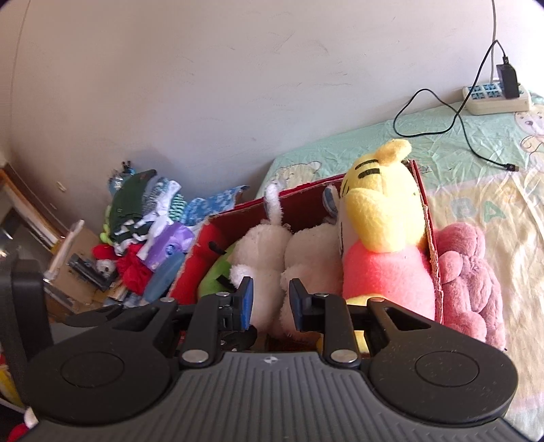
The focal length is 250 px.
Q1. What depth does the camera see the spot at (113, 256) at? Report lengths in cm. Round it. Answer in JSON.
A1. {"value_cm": 88}

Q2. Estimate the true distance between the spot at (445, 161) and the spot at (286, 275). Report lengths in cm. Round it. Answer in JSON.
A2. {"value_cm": 35}

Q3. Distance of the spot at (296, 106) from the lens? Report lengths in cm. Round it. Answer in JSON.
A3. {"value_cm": 59}

